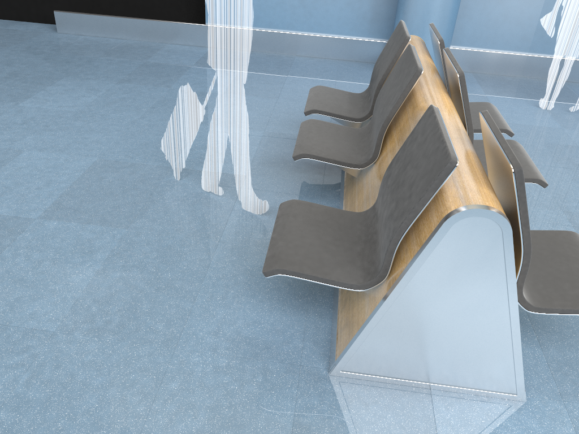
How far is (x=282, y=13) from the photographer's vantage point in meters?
5.52

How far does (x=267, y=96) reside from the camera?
176 inches

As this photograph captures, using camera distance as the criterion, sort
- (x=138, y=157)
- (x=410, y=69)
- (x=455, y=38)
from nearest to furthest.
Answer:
(x=410, y=69) < (x=138, y=157) < (x=455, y=38)

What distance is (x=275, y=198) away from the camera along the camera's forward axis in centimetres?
298

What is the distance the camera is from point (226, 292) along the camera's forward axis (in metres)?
2.25

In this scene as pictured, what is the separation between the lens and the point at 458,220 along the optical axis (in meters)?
1.48

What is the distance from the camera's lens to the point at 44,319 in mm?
2045

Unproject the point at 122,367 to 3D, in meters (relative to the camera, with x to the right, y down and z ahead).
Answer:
(-0.62, 0.56, 1.87)

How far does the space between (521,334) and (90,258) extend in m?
1.99

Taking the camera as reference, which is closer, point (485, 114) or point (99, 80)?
point (485, 114)

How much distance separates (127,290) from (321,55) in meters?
4.21

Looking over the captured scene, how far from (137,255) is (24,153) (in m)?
1.41

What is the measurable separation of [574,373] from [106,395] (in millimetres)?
1785

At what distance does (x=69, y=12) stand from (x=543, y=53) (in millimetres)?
5316

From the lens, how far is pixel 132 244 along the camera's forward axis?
2511 millimetres

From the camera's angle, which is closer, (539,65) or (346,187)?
(346,187)

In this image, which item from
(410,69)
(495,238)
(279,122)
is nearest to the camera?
(495,238)

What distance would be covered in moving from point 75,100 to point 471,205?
3.61 metres

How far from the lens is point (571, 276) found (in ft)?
6.09

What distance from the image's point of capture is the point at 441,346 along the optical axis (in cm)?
176

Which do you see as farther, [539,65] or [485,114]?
[539,65]

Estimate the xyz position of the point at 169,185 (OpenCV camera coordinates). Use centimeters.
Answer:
(-72, -19, 304)

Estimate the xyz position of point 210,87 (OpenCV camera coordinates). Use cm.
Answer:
(-41, -68, 261)
